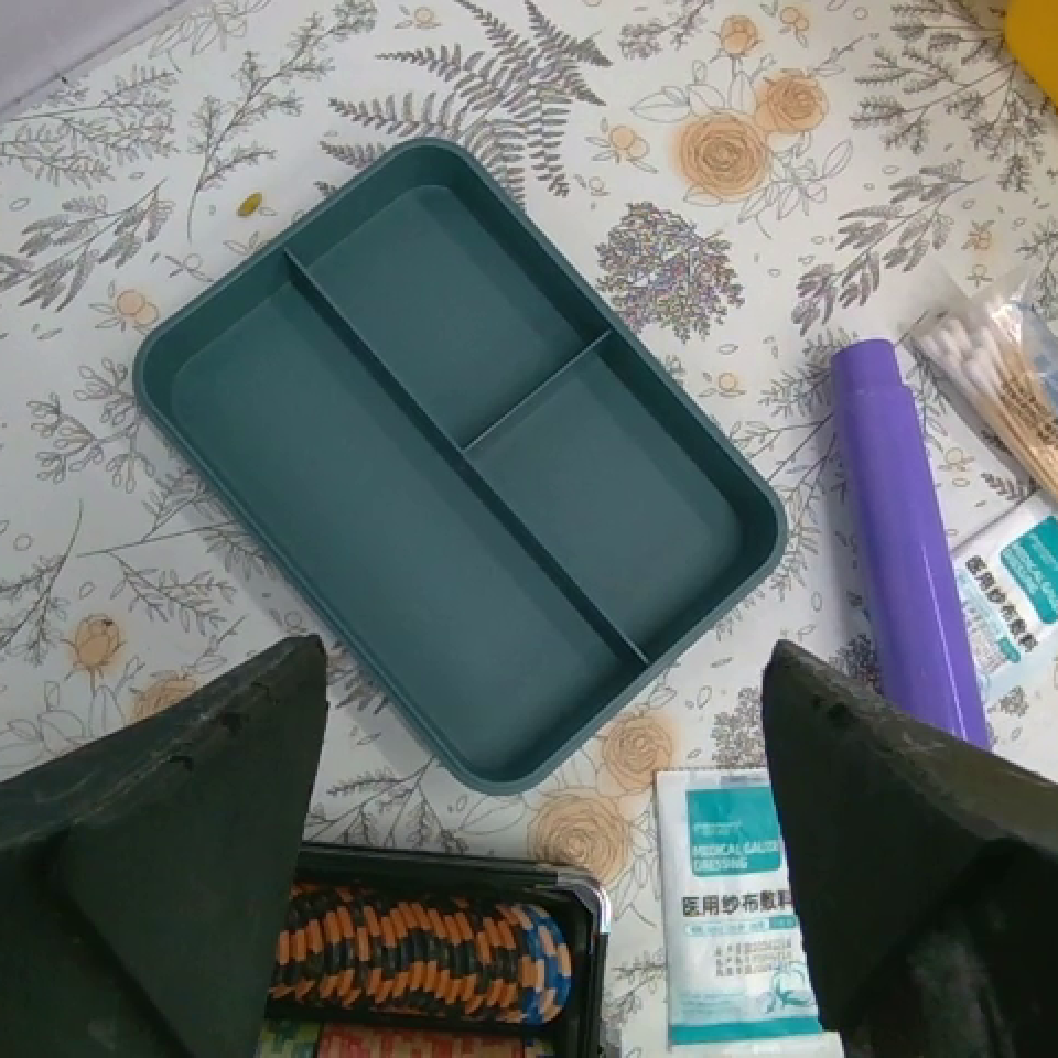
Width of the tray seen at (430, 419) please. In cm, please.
~21.5 centimeters

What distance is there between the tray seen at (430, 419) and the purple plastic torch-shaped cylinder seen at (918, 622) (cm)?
~19.5 centimeters

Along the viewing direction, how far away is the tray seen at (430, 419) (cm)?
~35.3 centimeters

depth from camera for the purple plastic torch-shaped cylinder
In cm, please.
~34.8 centimeters

